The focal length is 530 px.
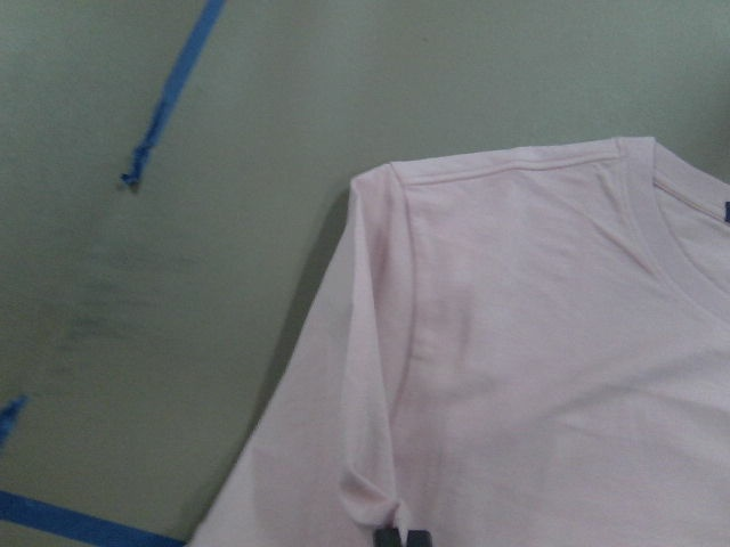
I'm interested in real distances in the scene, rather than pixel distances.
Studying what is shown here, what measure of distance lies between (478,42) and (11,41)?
0.837 feet

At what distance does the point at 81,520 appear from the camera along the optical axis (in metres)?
0.21

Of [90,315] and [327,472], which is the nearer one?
[327,472]

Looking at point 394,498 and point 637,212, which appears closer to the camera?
point 394,498

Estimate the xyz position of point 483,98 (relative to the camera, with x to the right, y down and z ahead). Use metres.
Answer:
(0.066, -0.100, 0.299)

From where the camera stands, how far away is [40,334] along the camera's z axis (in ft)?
0.76

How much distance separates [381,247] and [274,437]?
10.2cm

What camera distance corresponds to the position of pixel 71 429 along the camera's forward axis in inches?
8.76

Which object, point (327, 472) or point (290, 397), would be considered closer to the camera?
point (327, 472)

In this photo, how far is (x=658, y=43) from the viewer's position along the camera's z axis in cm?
32.7

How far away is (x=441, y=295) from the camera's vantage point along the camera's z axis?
10.21 inches

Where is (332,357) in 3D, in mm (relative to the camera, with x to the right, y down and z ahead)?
(-14, 35, 228)

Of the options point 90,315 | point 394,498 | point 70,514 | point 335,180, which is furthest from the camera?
point 335,180

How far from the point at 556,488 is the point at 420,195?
0.501 feet

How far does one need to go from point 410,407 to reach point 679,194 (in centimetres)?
19.4

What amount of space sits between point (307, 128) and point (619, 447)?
8.65 inches

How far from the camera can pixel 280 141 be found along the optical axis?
0.28 metres

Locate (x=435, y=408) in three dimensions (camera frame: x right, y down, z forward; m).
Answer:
(0.032, 0.060, 0.242)

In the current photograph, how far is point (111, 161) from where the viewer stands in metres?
0.26

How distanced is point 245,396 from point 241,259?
6.4 centimetres

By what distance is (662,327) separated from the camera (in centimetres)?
26.8

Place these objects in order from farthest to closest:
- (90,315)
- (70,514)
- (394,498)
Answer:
(90,315), (70,514), (394,498)

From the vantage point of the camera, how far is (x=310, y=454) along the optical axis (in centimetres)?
21.8
